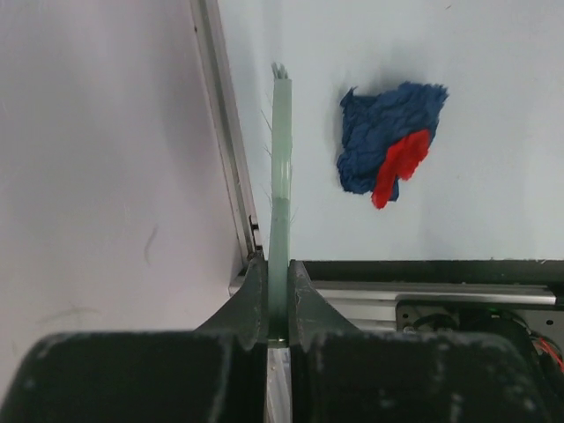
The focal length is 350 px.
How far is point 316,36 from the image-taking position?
325mm

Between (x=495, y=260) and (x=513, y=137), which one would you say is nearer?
(x=513, y=137)

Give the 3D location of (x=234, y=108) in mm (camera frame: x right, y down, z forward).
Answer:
(-56, -117, 381)

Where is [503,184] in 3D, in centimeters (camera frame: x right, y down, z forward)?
(21.0, -2.9, 32.7)

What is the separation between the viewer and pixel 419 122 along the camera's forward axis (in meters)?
0.318

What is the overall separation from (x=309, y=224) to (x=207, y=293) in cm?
15.1

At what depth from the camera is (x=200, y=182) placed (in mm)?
404

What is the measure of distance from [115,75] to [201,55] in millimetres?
125

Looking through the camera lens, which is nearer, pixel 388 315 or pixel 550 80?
pixel 550 80

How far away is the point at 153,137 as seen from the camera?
0.329 m

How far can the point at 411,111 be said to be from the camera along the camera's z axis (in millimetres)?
315

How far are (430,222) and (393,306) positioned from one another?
113mm

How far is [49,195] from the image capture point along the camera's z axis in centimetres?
22.9

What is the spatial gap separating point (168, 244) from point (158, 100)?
0.143 m

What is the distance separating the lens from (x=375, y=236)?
38.4 centimetres

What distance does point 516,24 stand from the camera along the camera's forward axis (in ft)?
0.918

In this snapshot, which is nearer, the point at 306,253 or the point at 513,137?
the point at 513,137
